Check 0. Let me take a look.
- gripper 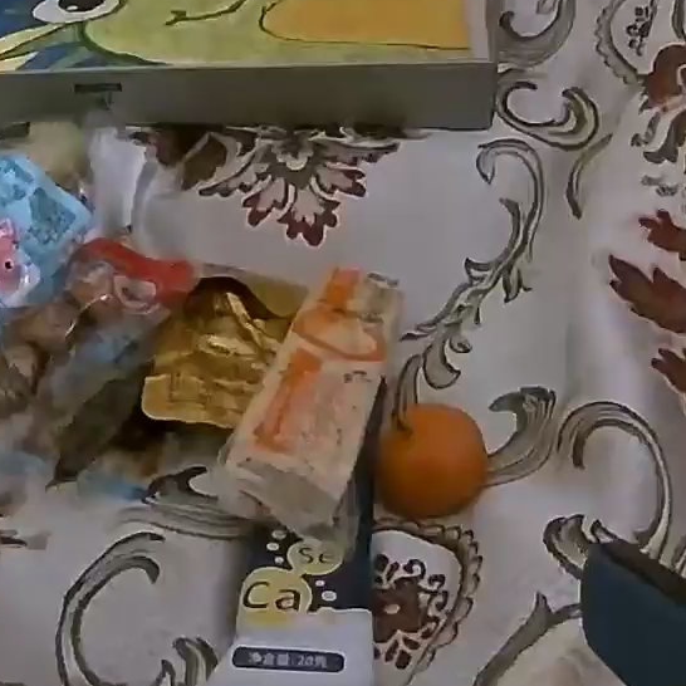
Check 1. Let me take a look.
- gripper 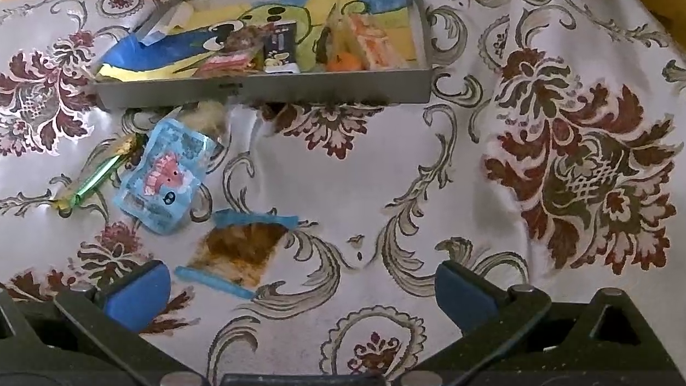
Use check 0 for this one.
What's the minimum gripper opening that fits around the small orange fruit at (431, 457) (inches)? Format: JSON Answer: {"answer_in": 1.4}
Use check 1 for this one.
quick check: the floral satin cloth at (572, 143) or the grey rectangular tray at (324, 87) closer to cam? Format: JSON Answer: {"answer": "floral satin cloth"}
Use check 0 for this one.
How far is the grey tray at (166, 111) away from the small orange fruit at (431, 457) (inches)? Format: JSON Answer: {"answer_in": 8.7}
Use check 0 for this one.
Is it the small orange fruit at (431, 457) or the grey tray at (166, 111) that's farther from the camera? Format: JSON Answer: {"answer": "grey tray"}
